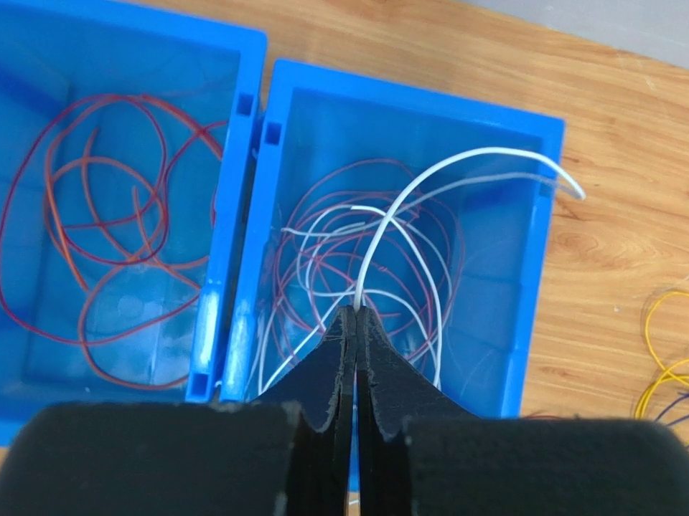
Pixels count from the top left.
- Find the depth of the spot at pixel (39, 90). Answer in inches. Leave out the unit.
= 11
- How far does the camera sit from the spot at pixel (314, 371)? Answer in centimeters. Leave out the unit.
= 9
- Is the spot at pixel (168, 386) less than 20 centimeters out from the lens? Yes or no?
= no
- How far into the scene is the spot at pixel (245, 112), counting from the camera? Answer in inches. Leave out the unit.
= 9
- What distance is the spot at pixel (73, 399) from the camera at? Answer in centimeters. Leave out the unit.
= 31
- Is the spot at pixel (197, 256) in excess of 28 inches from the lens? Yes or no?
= no
